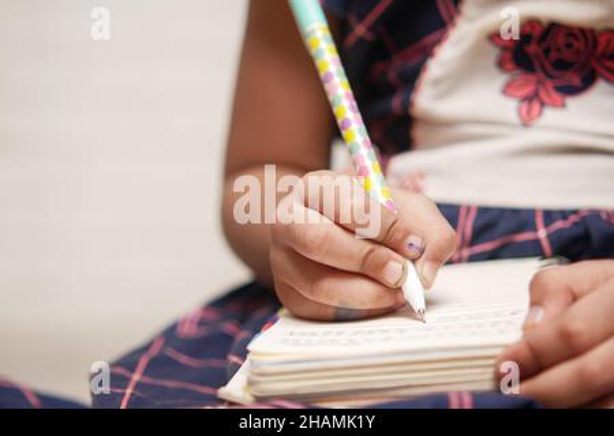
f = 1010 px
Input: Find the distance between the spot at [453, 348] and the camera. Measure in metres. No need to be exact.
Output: 0.34 meters
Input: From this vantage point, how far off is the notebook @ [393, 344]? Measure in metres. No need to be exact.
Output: 0.34 meters
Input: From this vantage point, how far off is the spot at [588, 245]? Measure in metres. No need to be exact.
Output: 0.45 meters
